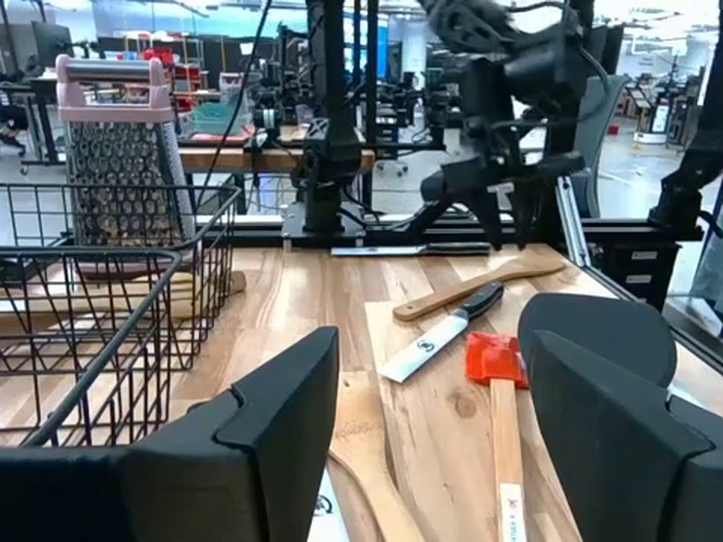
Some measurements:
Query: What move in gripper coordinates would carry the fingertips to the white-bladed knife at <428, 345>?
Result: right: 2.2 centimeters / down: 16.8 centimeters / forward: 32.3 centimeters
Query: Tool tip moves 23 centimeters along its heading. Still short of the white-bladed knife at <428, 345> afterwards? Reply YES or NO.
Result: YES
